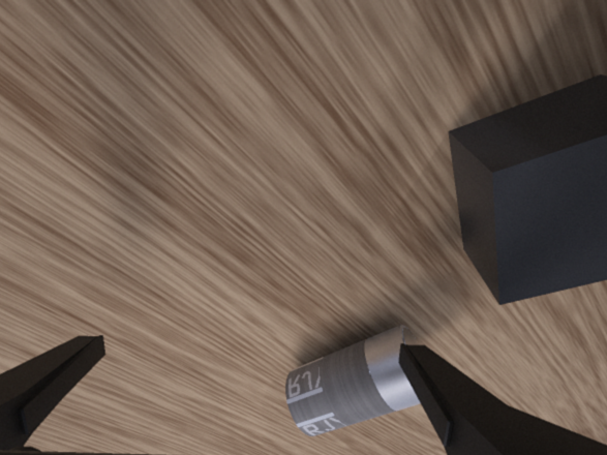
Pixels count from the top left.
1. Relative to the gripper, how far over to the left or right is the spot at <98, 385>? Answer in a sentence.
It's 7.9 centimeters to the left.
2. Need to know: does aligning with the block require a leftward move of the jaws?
No.
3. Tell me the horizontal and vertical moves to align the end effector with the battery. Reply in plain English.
3.2 centimeters to the right and 2.1 centimeters down to line up with the battery.
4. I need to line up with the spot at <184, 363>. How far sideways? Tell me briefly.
Maybe 3.4 centimeters to the left.
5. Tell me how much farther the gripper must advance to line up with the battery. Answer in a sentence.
That'd be 1.2 centimeters.
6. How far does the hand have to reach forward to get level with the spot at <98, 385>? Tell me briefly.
Looks like 4.7 centimeters.
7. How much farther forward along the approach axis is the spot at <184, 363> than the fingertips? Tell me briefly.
3.9 centimeters from the fingertips.
